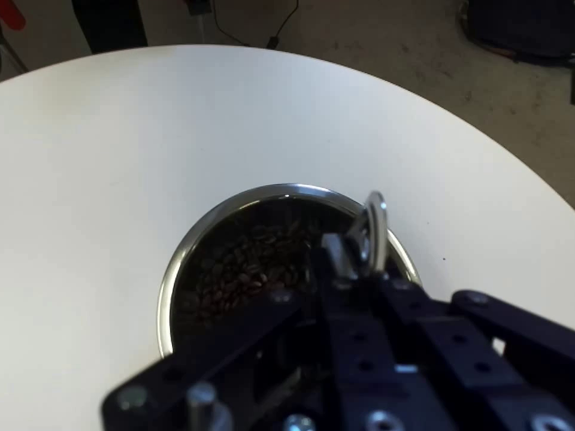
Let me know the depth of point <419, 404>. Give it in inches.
3.0 in
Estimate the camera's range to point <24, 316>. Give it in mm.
365 mm
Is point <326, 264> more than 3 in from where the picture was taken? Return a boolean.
True
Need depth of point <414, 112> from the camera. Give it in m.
0.465 m
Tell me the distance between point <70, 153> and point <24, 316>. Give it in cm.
15.2 cm
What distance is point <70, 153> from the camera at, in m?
0.403 m
